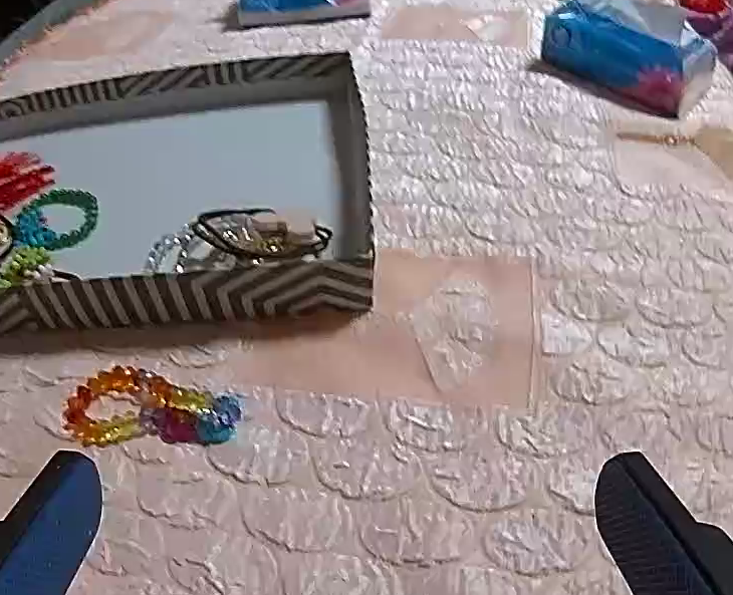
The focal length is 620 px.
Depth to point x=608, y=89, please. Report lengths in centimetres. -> Roughly 46.6 cm.
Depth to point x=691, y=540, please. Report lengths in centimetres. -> Roughly 8.0 cm.
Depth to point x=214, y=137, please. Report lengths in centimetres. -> Roughly 42.5 cm.
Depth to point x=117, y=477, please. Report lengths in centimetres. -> Roughly 24.7 cm.
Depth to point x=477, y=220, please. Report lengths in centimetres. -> Roughly 35.5 cm.
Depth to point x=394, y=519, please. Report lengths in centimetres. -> Roughly 23.4 cm.
